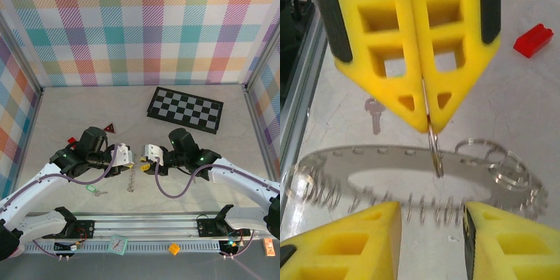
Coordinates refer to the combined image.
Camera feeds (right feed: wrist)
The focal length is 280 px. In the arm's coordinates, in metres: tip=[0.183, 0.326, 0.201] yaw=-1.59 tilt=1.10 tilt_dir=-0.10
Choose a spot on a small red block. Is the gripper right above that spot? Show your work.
Small red block: pixel (533, 40)
Going straight down, the gripper lands at: (401, 278)
Gap right in the image ~ 0.187 m
Gap up in the image ~ 0.319 m
Image right, in the arm's axes = (cos(yaw), sin(yaw)) = (cos(-1.59), sin(-1.59)) = (-0.019, -1.000)
Image up, in the arm's axes = (-sin(yaw), cos(yaw)) = (1.000, -0.019)
Move = gap right * image right + gap up * image up = 0.187 * (-0.019, -1.000) + 0.319 * (1.000, -0.019) = (0.315, -0.193) m
Goal = tip + move = (0.183, 0.326) + (0.315, -0.193) = (0.498, 0.133) m
Distance to move = sqrt(0.315**2 + (-0.193)**2) = 0.369 m
Lined up (within 0.02 m)? 0.369 >= 0.02, so no
